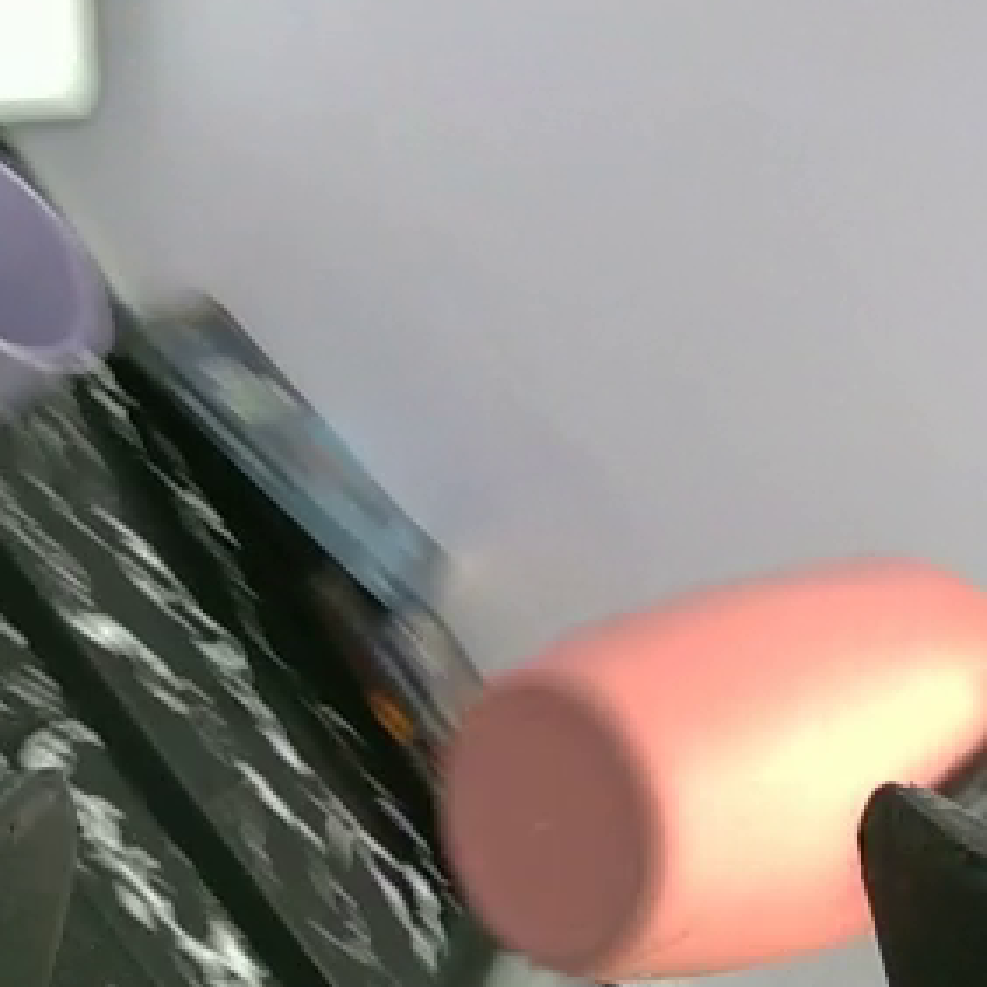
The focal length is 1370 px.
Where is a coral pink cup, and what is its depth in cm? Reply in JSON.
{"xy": [659, 789], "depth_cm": 21.2}
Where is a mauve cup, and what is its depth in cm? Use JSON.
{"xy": [29, 295], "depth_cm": 47.7}
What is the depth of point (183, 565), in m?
0.672
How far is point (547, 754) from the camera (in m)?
0.223
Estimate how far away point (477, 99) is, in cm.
73.9
